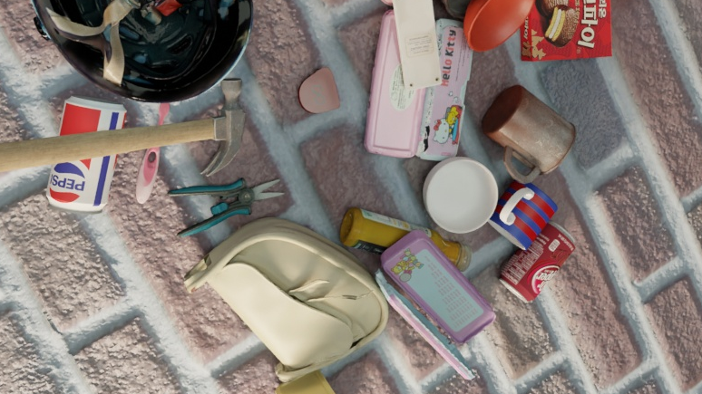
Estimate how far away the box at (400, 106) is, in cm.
114.6
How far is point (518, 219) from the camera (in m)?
1.142
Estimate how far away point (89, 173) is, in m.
0.959
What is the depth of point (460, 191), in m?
1.141
